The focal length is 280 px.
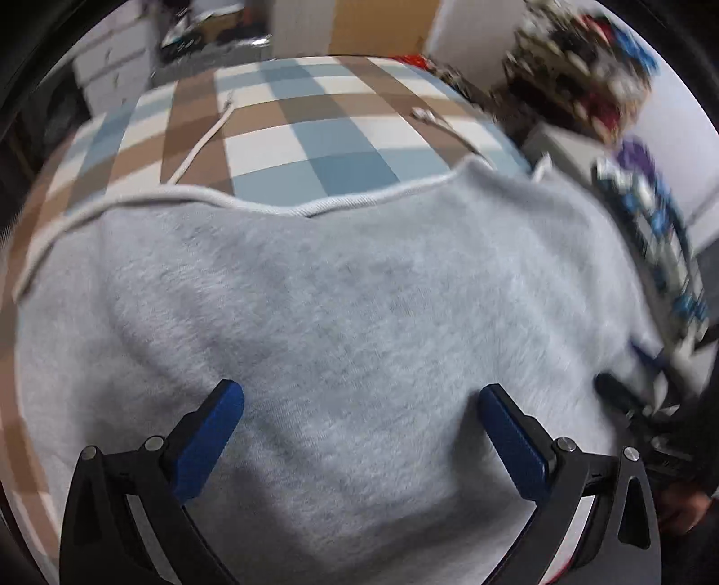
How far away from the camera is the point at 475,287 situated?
0.139 m

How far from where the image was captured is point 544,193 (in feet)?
0.567

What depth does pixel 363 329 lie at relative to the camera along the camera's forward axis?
0.116 m

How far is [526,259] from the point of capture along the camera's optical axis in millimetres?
155

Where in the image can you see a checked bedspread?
(315, 131)

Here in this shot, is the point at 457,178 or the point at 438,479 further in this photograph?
the point at 457,178

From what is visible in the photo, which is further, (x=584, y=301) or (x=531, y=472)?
(x=584, y=301)

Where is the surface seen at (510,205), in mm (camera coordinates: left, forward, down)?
(-113, 175, -77)

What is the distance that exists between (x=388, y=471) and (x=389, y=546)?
1.42 inches

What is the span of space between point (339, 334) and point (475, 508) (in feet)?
0.330

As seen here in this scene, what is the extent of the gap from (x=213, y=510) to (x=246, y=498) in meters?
0.017

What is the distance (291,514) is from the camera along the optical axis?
0.083 meters

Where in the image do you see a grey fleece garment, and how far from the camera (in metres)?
(360, 324), 0.116 metres

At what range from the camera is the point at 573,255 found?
6.31 inches

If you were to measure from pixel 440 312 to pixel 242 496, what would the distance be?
0.391 feet

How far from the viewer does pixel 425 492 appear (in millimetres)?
93

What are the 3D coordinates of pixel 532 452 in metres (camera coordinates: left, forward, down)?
(-0.054, 0.065, 0.045)

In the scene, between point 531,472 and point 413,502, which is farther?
point 413,502

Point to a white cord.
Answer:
(202, 144)

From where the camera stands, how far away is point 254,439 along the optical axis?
95 mm
